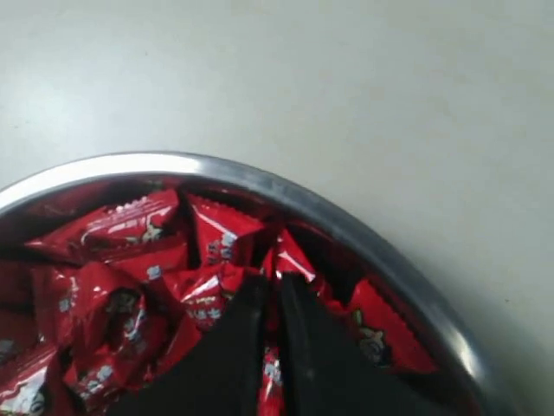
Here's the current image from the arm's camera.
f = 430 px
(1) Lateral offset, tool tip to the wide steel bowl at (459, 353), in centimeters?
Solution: Right by 4.6 centimeters.
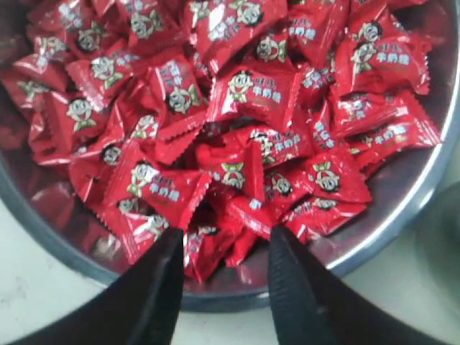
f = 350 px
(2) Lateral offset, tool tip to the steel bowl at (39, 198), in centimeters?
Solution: Left by 8.9 centimeters.
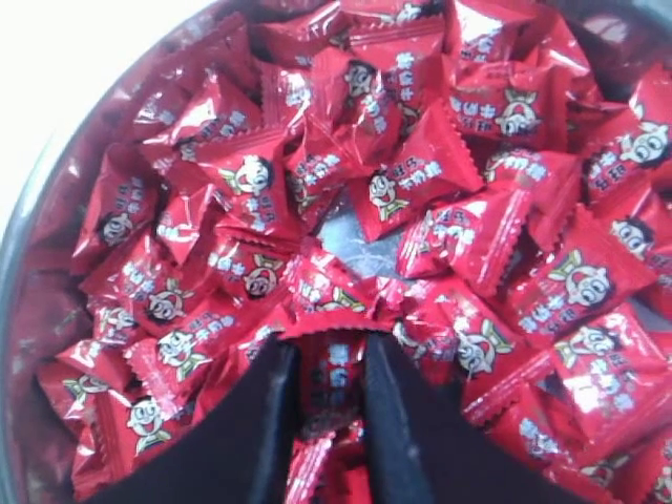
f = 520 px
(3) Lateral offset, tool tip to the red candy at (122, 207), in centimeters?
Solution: Left by 7.1 centimeters.
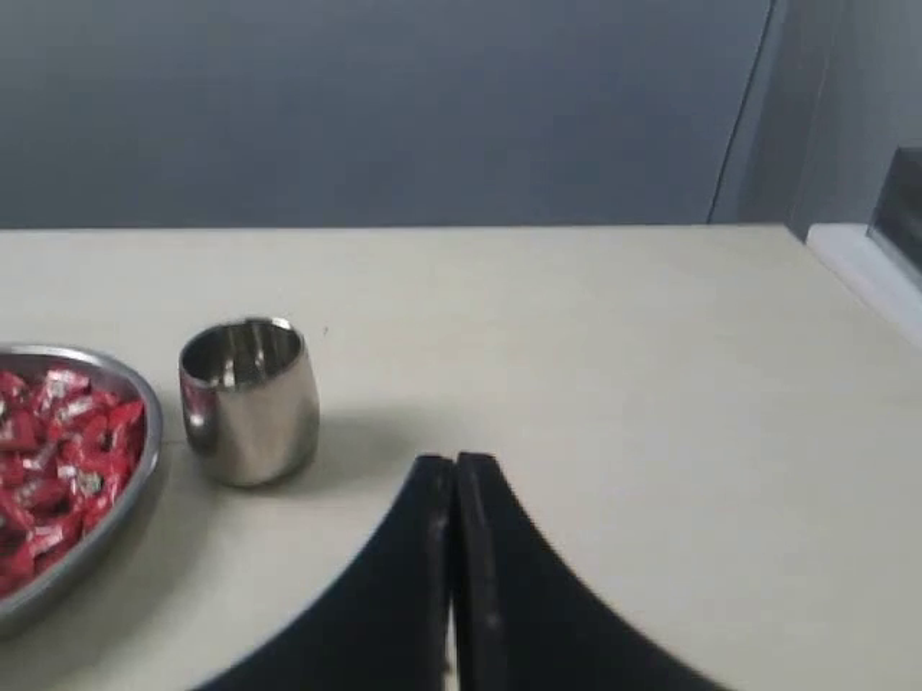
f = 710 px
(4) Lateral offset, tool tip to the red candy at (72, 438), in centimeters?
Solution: Left by 21.5 centimeters.
